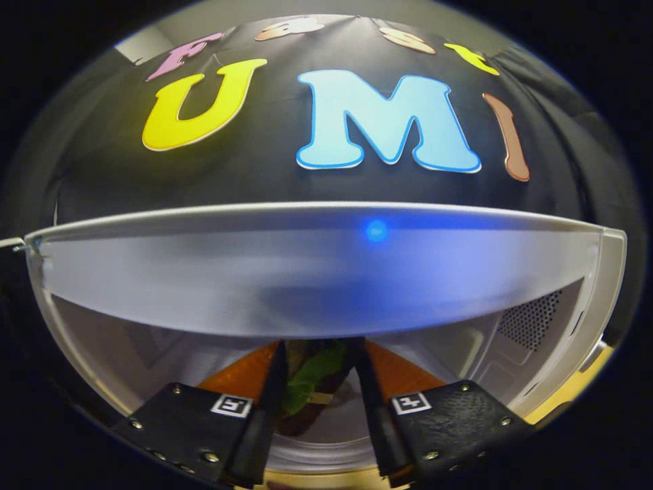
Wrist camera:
The surface at x=224, y=397 appears at a camera distance of 6.0 centimeters.
The estimated depth of the surface at x=364, y=111 from the camera is 33.1 centimeters.
The surface at x=339, y=137 is at a depth of 33.6 centimeters.
The surface at x=326, y=92 and the surface at x=224, y=397 sit about 48.9 centimeters from each other.
The vector from the surface at x=312, y=131 to the surface at x=287, y=90 has a length of 13.5 centimeters.
